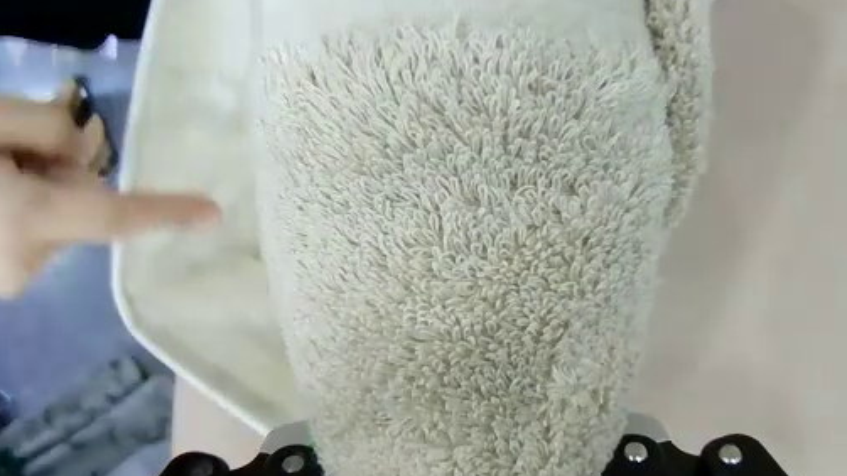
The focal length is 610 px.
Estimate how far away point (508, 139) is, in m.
0.080
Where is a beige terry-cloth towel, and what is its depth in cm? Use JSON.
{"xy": [483, 81], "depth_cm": 7.7}
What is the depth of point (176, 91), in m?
0.312
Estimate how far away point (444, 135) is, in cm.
8.0
